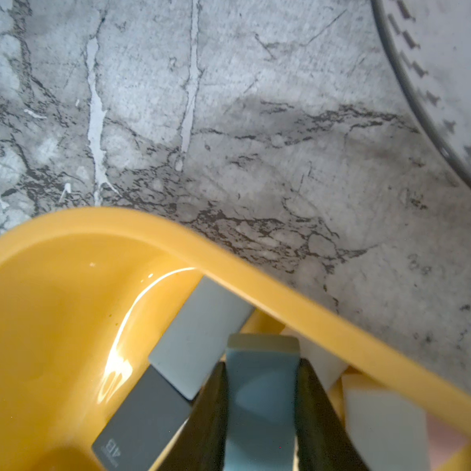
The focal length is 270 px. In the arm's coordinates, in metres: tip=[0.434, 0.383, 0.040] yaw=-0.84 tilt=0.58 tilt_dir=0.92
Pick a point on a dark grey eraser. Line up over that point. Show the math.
Dark grey eraser: pixel (149, 418)
Where the gripper would land: (264, 378)
Offset right in the picture: about -0.049 m
Offset up in the picture: about -0.022 m
Picture right, in the arm's axes = (cos(yaw), sin(yaw)) = (cos(-0.84), sin(-0.84)) = (0.667, -0.745)
Picture up, in the arm's axes = (-sin(yaw), cos(yaw)) = (0.745, 0.667)
Move = offset right * picture right + offset up * picture up = -0.049 * (0.667, -0.745) + (-0.022) * (0.745, 0.667) = (-0.049, 0.022) m
Goal = tip + move = (0.434, 0.383) + (-0.049, 0.022) = (0.385, 0.405) m
Distance to move = sqrt((-0.049)^2 + 0.022^2) = 0.054 m
Lined up already (within 0.02 m)? 0.054 >= 0.02, so no
